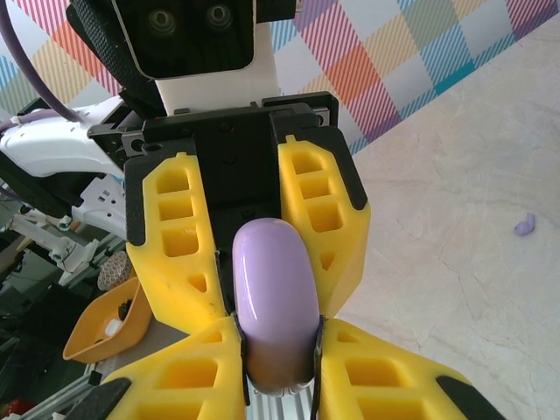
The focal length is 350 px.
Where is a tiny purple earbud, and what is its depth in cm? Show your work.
Pixel: (526, 227)
Edges: (518, 235), (535, 217)
Span in pixels = sqrt((535 - 518)^2 + (235 - 217)^2) = 25 px
Physical span ≈ 3.0 cm
Distance = focal length * physical span / span in pixels = 350 * 3.0 / 25 = 42.0 cm
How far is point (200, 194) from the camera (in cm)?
11.3
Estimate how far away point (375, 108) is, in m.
0.737
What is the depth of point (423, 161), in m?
0.580
